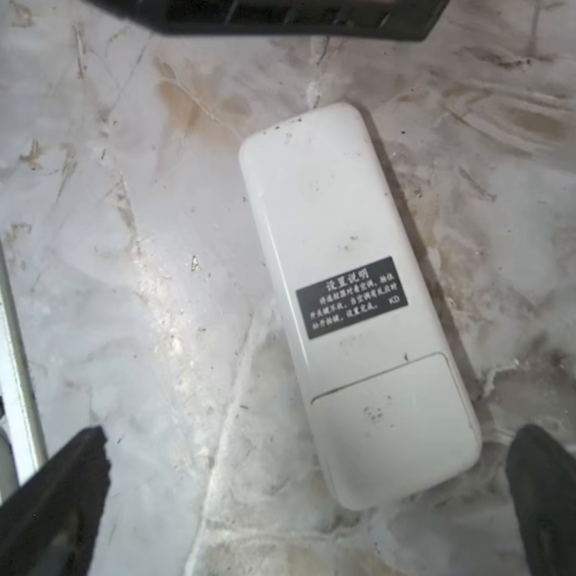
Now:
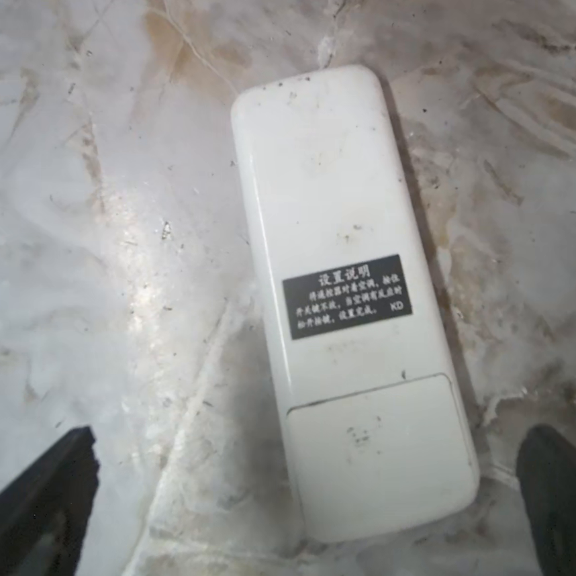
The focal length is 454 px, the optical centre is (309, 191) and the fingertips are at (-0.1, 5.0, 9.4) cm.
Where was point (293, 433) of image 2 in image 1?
[317, 419]
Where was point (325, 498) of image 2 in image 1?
[350, 470]
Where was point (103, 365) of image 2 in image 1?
[152, 385]
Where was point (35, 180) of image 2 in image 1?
[80, 235]
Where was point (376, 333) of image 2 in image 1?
[379, 325]
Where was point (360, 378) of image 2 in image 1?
[370, 365]
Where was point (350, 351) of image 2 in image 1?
[359, 343]
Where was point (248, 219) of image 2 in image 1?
[262, 244]
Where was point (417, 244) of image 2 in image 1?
[406, 245]
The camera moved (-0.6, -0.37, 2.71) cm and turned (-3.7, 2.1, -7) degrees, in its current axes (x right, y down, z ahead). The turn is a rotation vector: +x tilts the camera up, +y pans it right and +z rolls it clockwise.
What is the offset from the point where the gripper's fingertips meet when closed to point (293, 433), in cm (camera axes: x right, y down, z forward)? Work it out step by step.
Match in image 1: (317, 419)
Lens distortion: small
With the camera's turn undone = (317, 419) rotated by (3.7, -2.1, 7) degrees = (275, 382)
Parallax in y = 382 - 433 = -51 px
Pixels from centre = 382 - 191 = 191 px
Depth = (focal length * move down - pixels from centre * move ahead) / parallax = (454 * (-0.37) - 191 * 2.71) / (-51) = (-167.98 - 517.61) / (-51) = -685.59 / (-51) = 13.4 cm
Right of the camera: about -0.5 cm
Down from the camera: about 6.7 cm
From the fingertips = (right, down, depth) - fingertips = (-0.5, 6.7, 13.4) - (-0.1, 5.0, 9.4) = (-0.4, 1.7, 4.0) cm
Would closing now pinch that exact spot? no
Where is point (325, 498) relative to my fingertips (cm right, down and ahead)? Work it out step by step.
Match in image 1: (350, 470)
Lens distortion: small
With the camera's turn undone = (350, 470) rotated by (3.7, -2.1, 7) degrees = (301, 433)
Parallax in y = 433 - 498 = -65 px
Pixels from centre = 433 - 191 = 242 px
Depth = (focal length * move down - pixels from centre * move ahead) / parallax = (454 * (-0.37) - 242 * 2.71) / (-65) = (-167.98 - 655.82) / (-65) = -823.8 / (-65) = 12.7 cm
Right of the camera: about 0.5 cm
Down from the camera: about 8.0 cm
From the fingertips = (right, down, depth) - fingertips = (0.5, 8.0, 12.7) - (-0.1, 5.0, 9.4) = (0.6, 3.0, 3.3) cm
Would closing now pinch that exact spot? no
